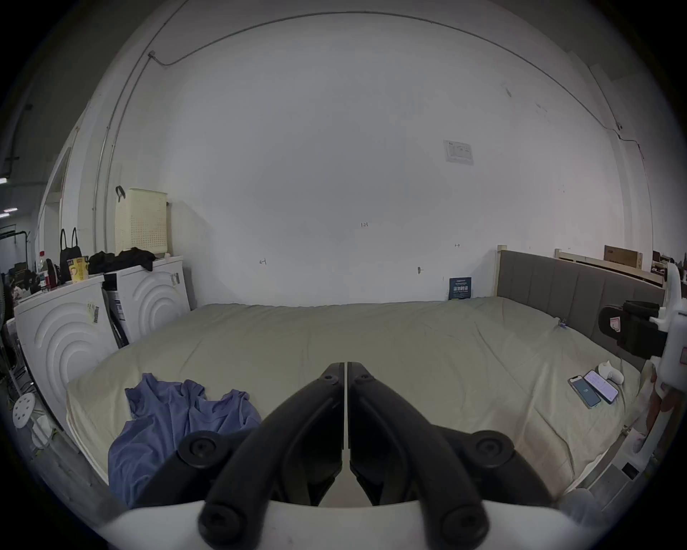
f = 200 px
the point at (322, 221) depth (from camera): 119.0 cm
distance the point at (360, 142) to the point at (213, 258): 125.4 cm
the point at (261, 261) range from camera: 124.4 cm
the point at (360, 142) depth from viewpoint: 108.7 cm
measured depth of the point at (213, 258): 124.9 cm
depth to the point at (374, 129): 106.5 cm
the point at (370, 193) camera distance: 115.2 cm
spatial distance the point at (350, 220) to the point at (374, 129): 62.5 cm
